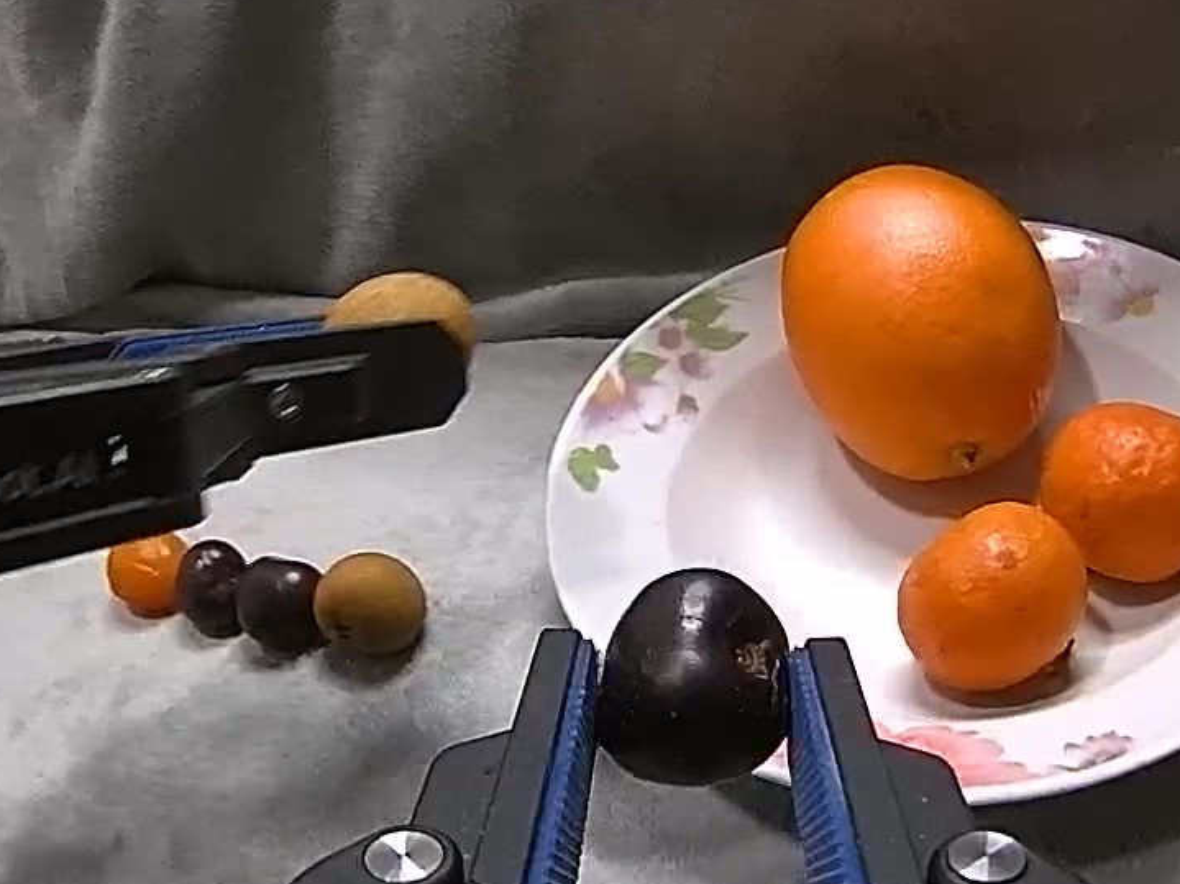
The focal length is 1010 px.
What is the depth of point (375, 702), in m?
0.223
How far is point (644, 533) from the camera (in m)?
0.224
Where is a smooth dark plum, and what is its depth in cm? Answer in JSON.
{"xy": [693, 699], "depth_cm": 11.2}
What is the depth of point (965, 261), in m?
0.208
